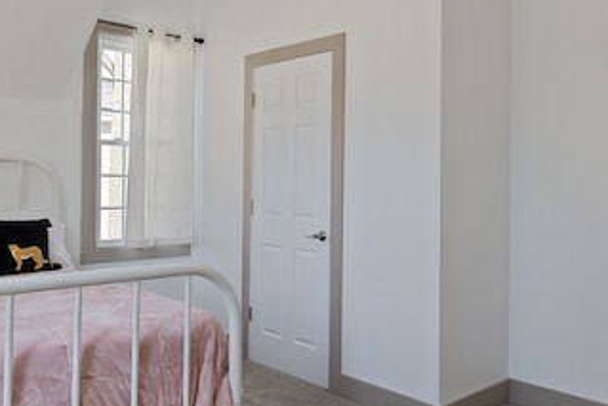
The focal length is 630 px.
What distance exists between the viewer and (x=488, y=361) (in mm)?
3393

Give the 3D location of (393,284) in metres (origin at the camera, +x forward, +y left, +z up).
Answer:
(3.27, -0.45, -0.41)

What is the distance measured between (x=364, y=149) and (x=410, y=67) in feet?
1.65

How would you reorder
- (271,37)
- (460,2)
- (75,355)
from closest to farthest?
1. (75,355)
2. (460,2)
3. (271,37)

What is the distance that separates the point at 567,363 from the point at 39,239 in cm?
287

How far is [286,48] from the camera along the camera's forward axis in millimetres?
3790

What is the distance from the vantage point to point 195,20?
14.6 ft

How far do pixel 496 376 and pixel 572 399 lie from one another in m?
0.37

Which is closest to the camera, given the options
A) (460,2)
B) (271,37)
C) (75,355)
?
(75,355)

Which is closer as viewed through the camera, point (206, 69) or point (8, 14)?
point (8, 14)

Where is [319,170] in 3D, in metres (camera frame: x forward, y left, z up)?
(3.65, -0.08, 0.19)

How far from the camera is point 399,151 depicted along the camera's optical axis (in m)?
3.23

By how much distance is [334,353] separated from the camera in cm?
356

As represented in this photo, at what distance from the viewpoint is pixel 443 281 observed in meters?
3.09

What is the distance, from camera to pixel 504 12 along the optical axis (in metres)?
3.41

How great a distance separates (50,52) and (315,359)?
2.37 meters

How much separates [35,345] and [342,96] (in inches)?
83.0

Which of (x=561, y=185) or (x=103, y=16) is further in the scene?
(x=103, y=16)

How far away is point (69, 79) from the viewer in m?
3.82

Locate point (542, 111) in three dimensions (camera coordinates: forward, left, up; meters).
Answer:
(3.37, -1.25, 0.49)

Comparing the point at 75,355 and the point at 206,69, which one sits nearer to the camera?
the point at 75,355

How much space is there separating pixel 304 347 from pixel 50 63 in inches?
89.3

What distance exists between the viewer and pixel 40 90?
3787mm
